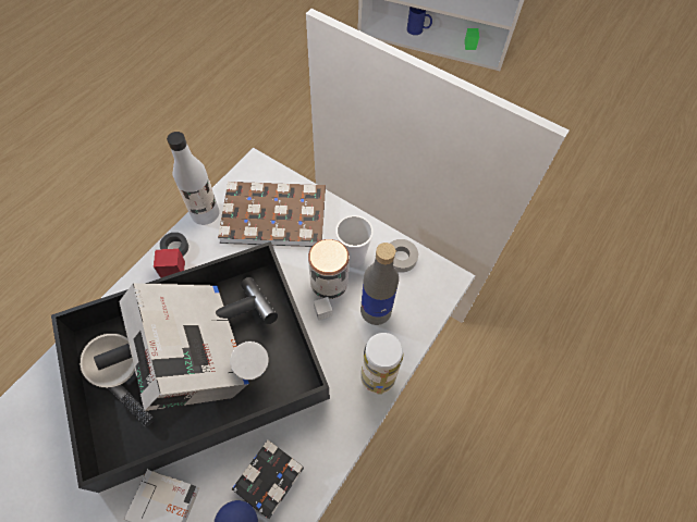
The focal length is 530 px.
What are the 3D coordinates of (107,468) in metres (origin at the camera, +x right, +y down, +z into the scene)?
(-0.395, 0.340, 0.867)

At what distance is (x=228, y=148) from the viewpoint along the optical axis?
210.8 cm

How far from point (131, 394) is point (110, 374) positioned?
0.050 meters

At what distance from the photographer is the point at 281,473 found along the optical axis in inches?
33.28

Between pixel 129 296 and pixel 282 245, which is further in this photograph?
pixel 282 245

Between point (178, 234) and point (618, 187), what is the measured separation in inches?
67.71

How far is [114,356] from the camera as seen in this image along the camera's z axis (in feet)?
2.857

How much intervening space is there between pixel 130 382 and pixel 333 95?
30.78 inches

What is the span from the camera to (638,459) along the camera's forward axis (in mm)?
1571

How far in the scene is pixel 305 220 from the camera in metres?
1.084

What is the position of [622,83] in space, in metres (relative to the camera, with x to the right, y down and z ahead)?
(1.205, -0.783, 2.327)

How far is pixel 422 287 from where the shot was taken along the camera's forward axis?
103.8 cm

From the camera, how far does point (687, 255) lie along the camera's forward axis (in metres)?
1.912

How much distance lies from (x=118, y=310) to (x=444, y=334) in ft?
3.553

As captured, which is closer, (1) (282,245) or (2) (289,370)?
(2) (289,370)

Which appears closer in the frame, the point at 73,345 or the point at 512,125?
the point at 73,345

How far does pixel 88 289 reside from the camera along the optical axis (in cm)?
180.1

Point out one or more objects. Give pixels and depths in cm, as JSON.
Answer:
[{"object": "box", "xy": [161, 499], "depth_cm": 82.3}, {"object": "bottle", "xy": [193, 182], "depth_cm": 97.7}, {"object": "can", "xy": [329, 268], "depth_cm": 93.1}]
